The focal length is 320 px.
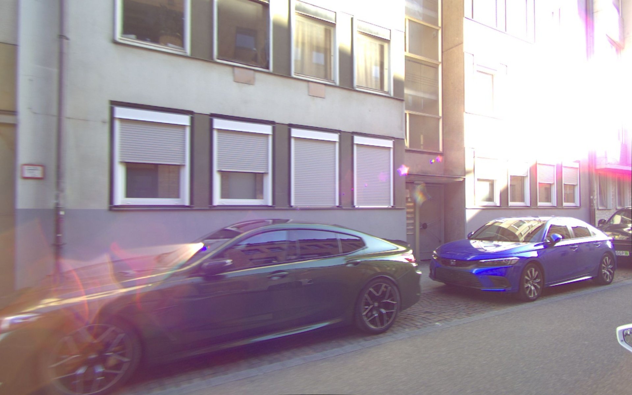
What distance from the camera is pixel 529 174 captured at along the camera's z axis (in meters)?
11.1

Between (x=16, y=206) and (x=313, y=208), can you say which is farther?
(x=313, y=208)

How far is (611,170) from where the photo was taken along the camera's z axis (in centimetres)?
1397

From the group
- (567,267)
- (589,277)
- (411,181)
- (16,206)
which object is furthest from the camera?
(411,181)

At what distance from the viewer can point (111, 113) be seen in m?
5.36

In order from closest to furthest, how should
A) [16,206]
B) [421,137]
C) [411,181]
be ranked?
[16,206], [411,181], [421,137]

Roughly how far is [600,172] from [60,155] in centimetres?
1840

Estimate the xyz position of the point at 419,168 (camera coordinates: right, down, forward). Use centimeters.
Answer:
(301, -91, 965)

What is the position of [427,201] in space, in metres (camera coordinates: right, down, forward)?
(3.32, 0.04, 9.92)

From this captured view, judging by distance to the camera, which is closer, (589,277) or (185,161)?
(185,161)

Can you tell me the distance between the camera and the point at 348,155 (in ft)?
25.0

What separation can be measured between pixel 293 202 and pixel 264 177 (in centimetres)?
80

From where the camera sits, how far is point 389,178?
8102mm

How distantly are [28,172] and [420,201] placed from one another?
351 inches

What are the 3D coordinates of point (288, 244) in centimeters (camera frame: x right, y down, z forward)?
(-34, 50, 378)

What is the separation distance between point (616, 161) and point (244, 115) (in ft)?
50.4

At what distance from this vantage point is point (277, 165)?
6.79 metres

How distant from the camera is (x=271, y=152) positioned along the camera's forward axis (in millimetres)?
6639

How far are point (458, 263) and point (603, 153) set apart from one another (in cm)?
1151

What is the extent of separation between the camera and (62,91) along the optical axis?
5074 millimetres

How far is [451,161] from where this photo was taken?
979cm

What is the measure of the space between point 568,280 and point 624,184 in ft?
37.1
